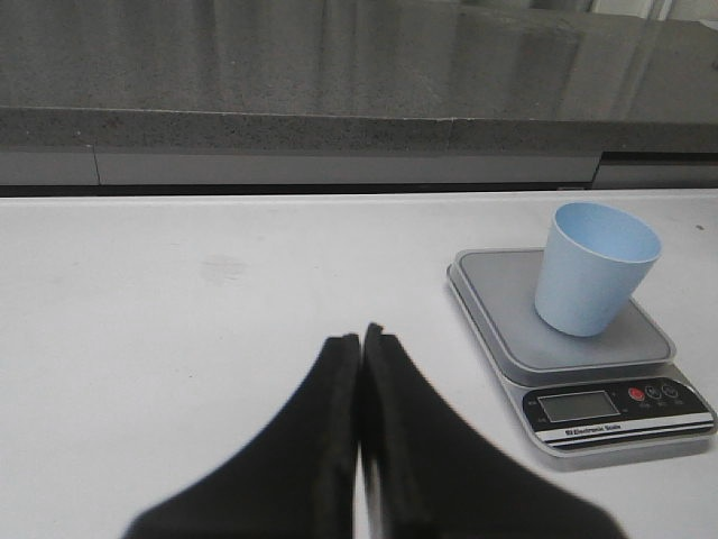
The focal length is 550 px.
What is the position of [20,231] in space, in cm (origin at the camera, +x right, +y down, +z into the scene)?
(-31.6, -1.2, 51.7)

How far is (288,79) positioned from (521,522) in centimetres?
64.7

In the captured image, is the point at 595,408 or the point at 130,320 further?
the point at 130,320

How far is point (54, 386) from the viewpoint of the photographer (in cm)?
38.1

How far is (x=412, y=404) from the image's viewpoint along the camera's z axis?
88 millimetres

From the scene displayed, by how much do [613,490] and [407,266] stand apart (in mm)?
254

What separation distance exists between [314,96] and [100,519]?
0.454 m

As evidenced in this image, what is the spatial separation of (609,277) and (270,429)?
0.352 metres

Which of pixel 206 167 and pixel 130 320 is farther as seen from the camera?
pixel 206 167

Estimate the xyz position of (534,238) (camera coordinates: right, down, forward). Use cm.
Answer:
(19.0, -0.6, 60.1)

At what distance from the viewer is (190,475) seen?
340 mm

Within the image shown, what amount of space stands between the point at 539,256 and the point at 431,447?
464mm

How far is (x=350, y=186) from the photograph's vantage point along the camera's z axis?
64.9 centimetres

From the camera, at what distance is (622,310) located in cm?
45.7

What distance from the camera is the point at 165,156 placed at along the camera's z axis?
581mm

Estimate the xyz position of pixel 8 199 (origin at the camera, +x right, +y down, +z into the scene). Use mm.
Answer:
(-354, -46, 559)

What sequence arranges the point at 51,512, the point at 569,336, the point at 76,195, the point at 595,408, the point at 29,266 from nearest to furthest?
1. the point at 51,512
2. the point at 595,408
3. the point at 569,336
4. the point at 29,266
5. the point at 76,195

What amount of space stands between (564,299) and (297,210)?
0.302m

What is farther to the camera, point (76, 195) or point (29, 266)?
point (76, 195)

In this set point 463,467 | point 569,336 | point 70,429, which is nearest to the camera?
point 463,467

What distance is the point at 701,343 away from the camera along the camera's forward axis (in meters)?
0.483

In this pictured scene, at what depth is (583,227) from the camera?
0.436m

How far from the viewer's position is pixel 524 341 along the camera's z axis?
0.416 m
